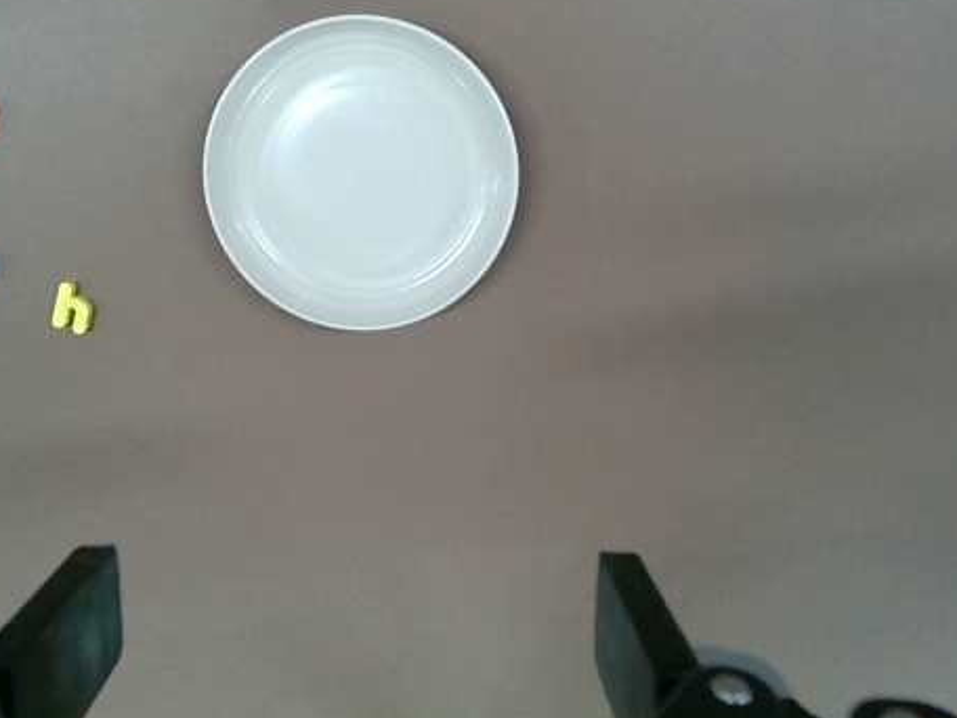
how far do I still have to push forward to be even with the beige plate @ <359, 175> Around 37.7 centimetres
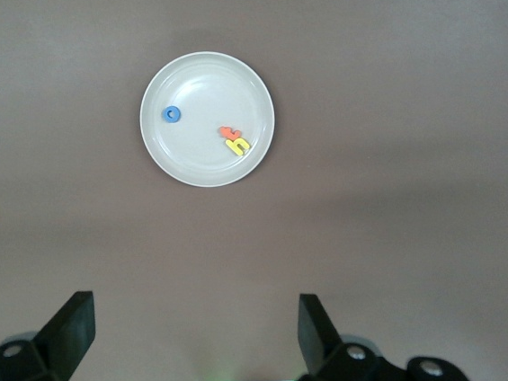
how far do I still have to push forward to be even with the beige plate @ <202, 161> Around 39.0 centimetres
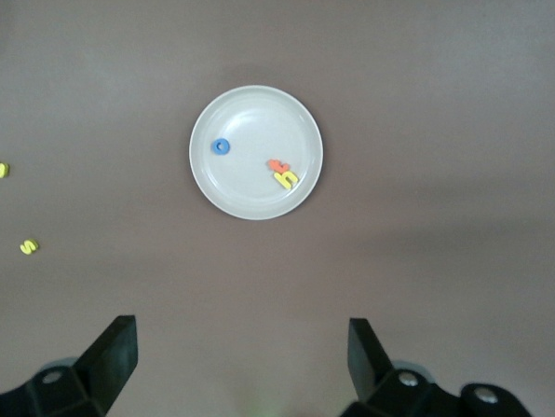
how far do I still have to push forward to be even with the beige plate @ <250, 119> Around 39.7 centimetres
